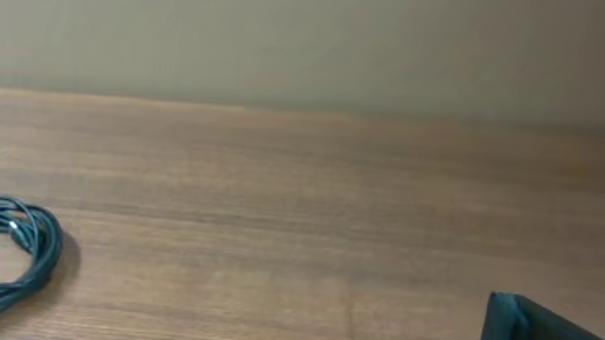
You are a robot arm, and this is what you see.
(1) Looking at this photo, what's the depth of pixel (509, 156)? No need to be exact.
Solution: about 59 cm
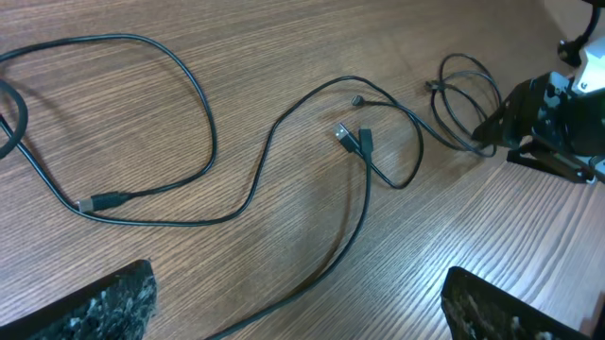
(2) Looking at this photo, what's the depth of pixel (423, 99)? No need to be exact.
Solution: about 37 cm
